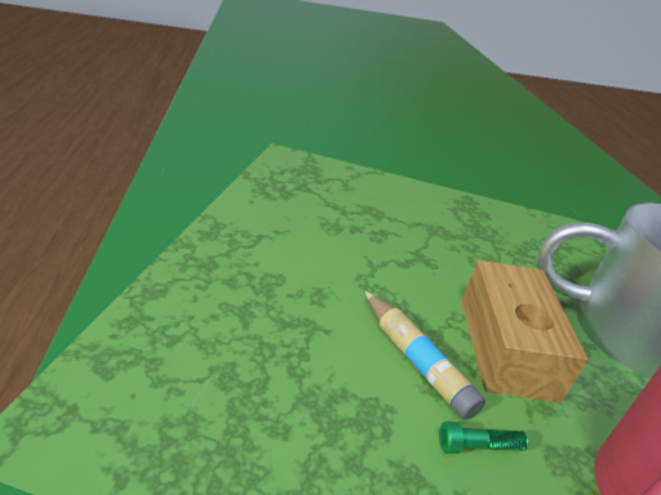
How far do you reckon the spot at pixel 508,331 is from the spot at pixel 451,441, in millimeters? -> 73
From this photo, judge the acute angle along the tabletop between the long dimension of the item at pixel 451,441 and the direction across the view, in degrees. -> 3
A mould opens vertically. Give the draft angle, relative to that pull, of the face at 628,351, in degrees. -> 2
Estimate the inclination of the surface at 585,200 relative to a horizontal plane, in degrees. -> 0
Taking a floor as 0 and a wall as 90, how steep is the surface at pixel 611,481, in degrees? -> 89
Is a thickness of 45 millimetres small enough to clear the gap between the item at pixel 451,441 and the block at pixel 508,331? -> No.
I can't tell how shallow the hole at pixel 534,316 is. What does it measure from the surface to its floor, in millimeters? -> 13
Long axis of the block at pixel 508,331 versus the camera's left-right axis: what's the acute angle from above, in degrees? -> 87
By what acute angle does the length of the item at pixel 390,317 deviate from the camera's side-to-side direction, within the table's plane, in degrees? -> 59
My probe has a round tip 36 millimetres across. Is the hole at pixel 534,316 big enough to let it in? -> No.
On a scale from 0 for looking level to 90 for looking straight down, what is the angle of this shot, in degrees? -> 34
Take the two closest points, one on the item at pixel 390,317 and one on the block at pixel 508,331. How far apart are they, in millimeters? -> 14
